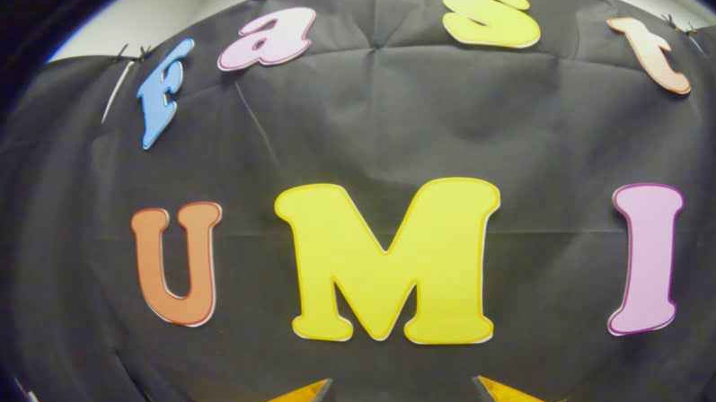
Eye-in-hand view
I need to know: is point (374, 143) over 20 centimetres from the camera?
Yes

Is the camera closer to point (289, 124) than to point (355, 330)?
No

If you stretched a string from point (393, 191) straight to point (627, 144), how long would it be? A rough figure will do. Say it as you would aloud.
Forty-two centimetres

